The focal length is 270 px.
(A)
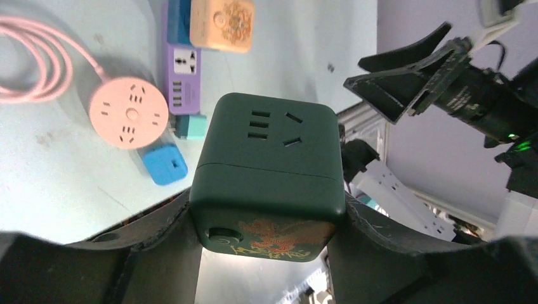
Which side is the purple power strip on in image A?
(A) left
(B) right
(A)
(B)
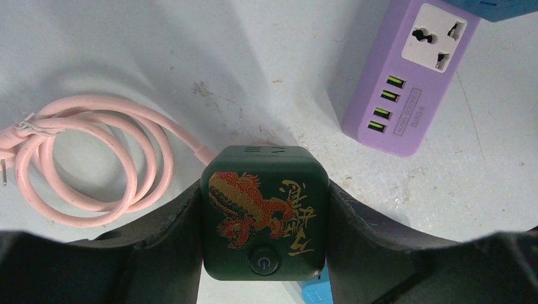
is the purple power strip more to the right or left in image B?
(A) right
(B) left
(A)
